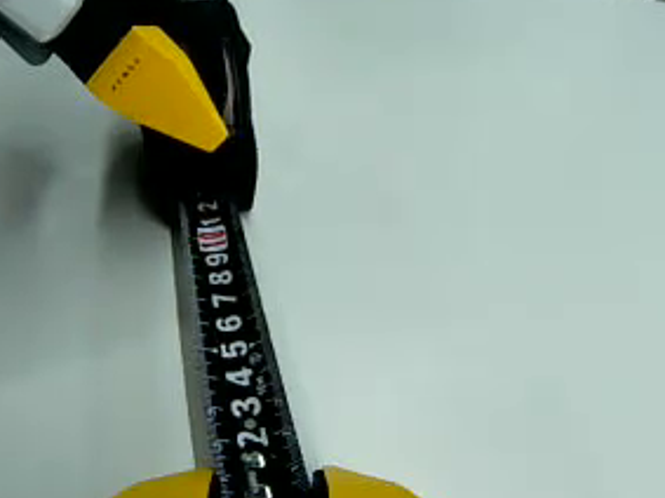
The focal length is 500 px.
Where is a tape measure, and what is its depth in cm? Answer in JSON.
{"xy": [259, 470], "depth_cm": 10.9}
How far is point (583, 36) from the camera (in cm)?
41.4
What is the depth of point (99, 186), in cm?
22.9
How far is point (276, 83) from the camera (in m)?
0.301
